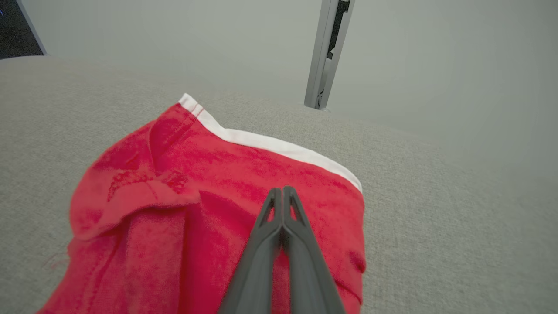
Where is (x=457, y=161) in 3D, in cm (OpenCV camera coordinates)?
(21.2, 0.7, 24.6)

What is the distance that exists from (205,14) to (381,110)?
43.4cm

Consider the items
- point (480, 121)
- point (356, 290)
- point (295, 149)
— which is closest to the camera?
point (356, 290)

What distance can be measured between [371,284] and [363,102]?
0.411m

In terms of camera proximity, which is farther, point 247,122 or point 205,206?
point 247,122

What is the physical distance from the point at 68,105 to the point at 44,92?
0.056m

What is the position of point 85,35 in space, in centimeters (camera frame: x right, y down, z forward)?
(-53.1, -33.4, 56.4)

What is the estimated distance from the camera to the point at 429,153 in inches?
9.84

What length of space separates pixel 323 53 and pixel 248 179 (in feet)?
1.235

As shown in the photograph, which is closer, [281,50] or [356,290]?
[356,290]

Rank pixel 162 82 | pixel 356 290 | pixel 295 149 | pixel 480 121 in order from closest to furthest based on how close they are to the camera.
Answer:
pixel 356 290 < pixel 295 149 < pixel 162 82 < pixel 480 121

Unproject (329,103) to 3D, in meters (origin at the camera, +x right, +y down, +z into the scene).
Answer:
(0.119, -0.121, 0.491)

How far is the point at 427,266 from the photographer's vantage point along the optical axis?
0.149m

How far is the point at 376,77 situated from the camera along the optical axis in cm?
43.6

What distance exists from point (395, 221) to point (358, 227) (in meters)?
0.042

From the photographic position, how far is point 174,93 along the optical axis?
28.3 cm

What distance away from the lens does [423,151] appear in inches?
9.84

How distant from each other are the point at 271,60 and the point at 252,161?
361 millimetres

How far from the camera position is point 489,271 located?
0.150 metres

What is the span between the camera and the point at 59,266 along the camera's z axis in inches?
4.70

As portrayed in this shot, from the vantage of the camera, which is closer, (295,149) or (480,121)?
(295,149)

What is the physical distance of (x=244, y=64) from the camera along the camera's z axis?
0.492m

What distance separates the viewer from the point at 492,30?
0.342 metres
